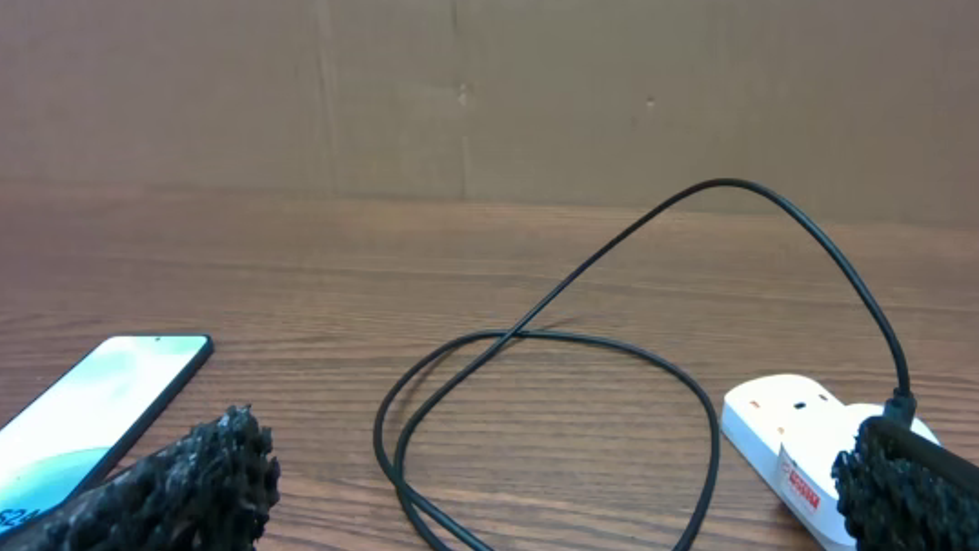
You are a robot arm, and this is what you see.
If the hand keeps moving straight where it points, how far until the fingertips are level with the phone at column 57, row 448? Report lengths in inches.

It's 6.6 inches.

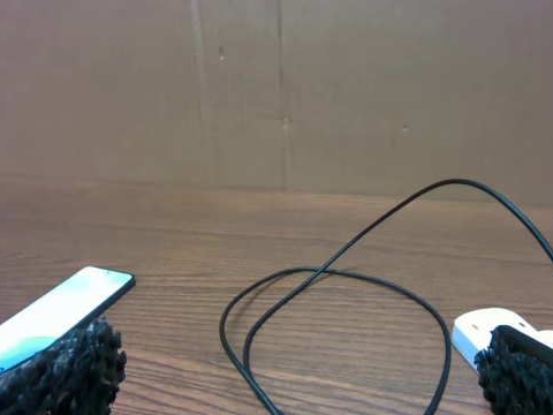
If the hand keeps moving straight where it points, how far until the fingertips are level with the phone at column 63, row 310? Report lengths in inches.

It's 8.7 inches.

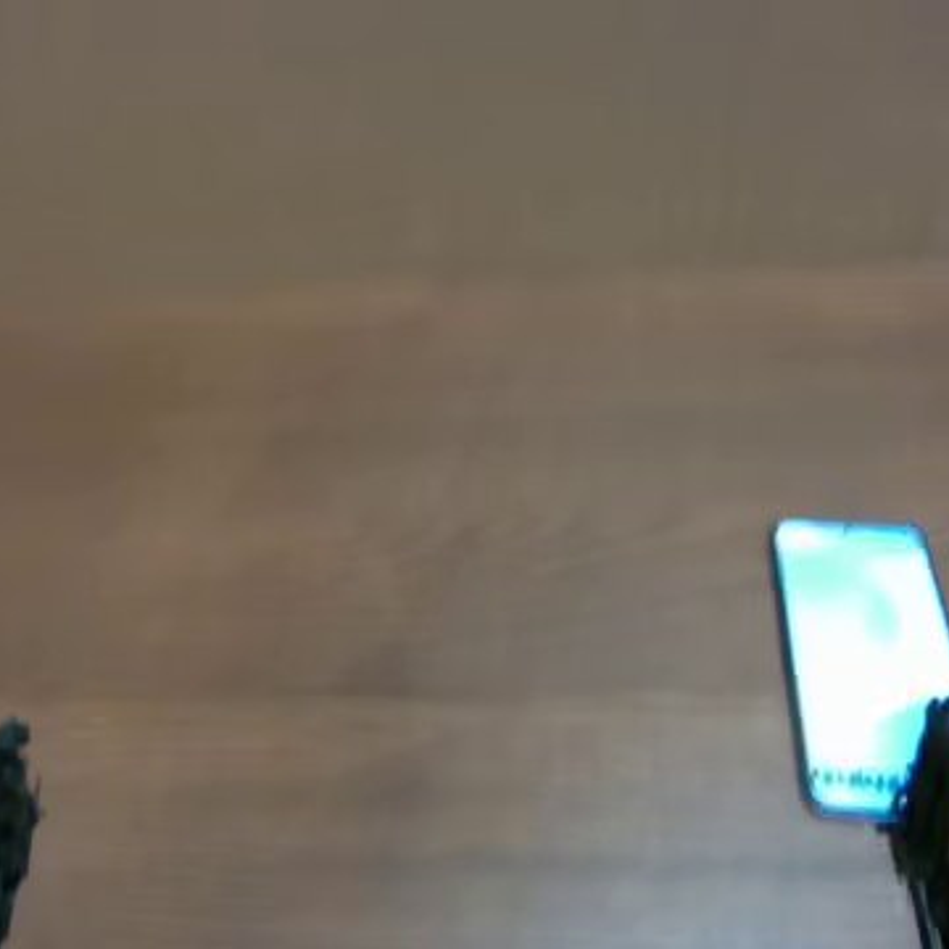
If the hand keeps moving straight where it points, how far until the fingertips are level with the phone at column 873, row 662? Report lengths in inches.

It's 9.6 inches.

